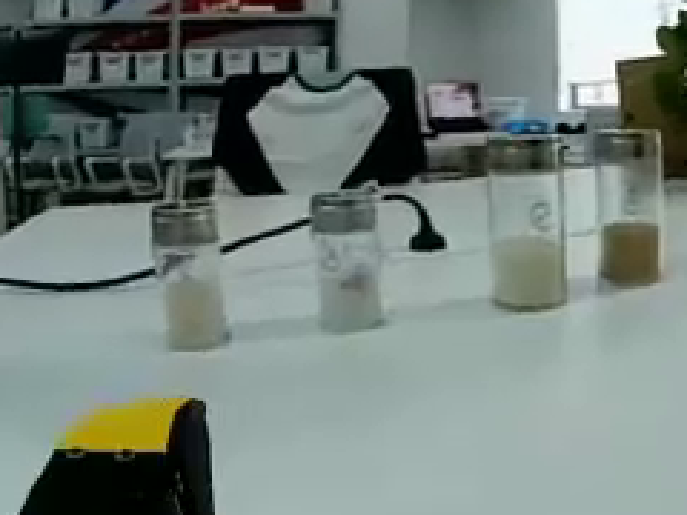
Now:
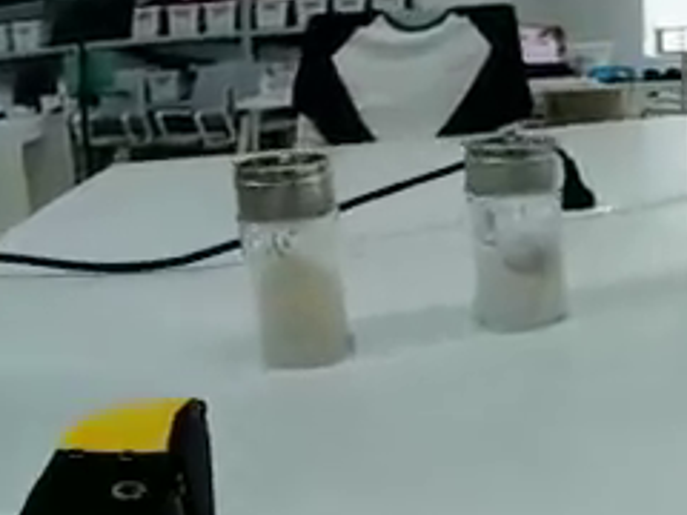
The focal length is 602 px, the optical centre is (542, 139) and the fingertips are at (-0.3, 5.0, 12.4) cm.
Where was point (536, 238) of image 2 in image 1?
[362, 266]
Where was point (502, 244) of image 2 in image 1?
[340, 270]
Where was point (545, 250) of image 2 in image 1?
[363, 273]
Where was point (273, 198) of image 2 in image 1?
[175, 232]
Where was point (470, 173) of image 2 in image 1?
[317, 217]
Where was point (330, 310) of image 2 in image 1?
[213, 318]
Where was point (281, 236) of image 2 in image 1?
[184, 264]
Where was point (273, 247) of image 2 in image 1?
[179, 273]
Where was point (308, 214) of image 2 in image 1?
[197, 244]
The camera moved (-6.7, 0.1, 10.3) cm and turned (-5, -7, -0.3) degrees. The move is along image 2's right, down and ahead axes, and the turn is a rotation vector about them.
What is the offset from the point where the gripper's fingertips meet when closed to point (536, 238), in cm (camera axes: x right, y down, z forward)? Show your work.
In image 1: (362, 266)
Lens distortion: too large to triangulate
Estimated depth ≈ 27.4 cm
Right of the camera = (x − centre x) × depth ÷ focal length = (536 − 542) × 27.4 ÷ 602 = -0.3 cm
Down from the camera = (y − centre y) × depth ÷ focal length = (238 − 139) × 27.4 ÷ 602 = 4.5 cm
Offset = (right, down, depth) − fingertips = (-0.3, 4.5, 27.4) − (-0.3, 5.0, 12.4) = (0.0, -0.5, 15.0) cm
Between the fingers? no
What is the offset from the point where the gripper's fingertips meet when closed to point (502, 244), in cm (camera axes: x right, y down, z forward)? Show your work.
In image 1: (340, 270)
Lens distortion: too large to triangulate
Estimated depth ≈ 27.2 cm
Right of the camera = (x − centre x) × depth ÷ focal length = (502 − 542) × 27.2 ÷ 602 = -1.8 cm
Down from the camera = (y − centre y) × depth ÷ focal length = (244 − 139) × 27.2 ÷ 602 = 4.7 cm
Offset = (right, down, depth) − fingertips = (-1.8, 4.7, 27.2) − (-0.3, 5.0, 12.4) = (-1.5, -0.3, 14.8) cm
Between the fingers? no
